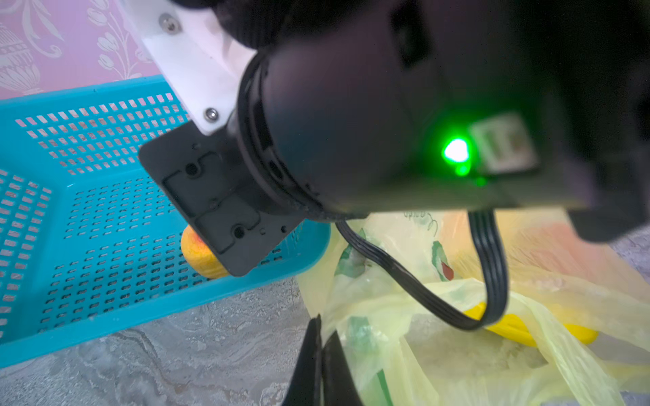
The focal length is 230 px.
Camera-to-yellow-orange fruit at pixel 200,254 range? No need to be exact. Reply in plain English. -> The scene depth at the yellow-orange fruit at pixel 200,254 is 0.22 m.
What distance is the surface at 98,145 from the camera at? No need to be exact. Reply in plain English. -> From the viewpoint of this photo, the surface at 98,145 is 0.30 m away.
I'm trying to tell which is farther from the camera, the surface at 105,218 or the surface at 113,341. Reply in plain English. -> When the surface at 105,218 and the surface at 113,341 are compared by camera distance, the farther is the surface at 105,218.
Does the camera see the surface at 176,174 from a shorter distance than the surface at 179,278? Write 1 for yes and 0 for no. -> 1
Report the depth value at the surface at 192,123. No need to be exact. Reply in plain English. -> The surface at 192,123 sits 0.10 m from the camera.
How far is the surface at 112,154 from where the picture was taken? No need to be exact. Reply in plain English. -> The surface at 112,154 sits 0.31 m from the camera.
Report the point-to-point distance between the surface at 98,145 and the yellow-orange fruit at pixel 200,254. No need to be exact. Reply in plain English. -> The yellow-orange fruit at pixel 200,254 lies at a distance from the surface at 98,145 of about 0.23 m.
